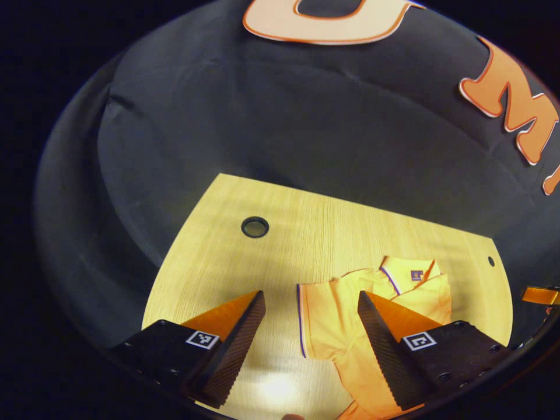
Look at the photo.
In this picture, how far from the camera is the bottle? This image doesn't seem to have a bottle in it.
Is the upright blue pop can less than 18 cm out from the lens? I can't find the upright blue pop can in this picture.
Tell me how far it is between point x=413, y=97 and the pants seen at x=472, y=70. I'd need a view that shows the pants, and this one doesn't.
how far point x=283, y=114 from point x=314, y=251 Around 31.0 cm.
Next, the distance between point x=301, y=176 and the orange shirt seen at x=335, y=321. Approximately 35.9 cm.
